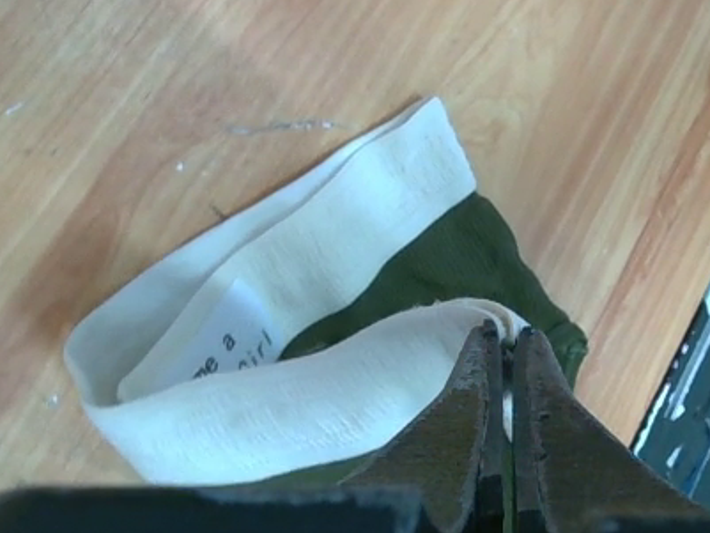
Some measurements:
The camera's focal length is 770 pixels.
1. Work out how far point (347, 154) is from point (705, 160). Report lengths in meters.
0.201
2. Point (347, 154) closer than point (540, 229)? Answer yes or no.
Yes
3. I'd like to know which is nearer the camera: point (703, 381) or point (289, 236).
point (289, 236)
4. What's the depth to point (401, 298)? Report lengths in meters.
0.261
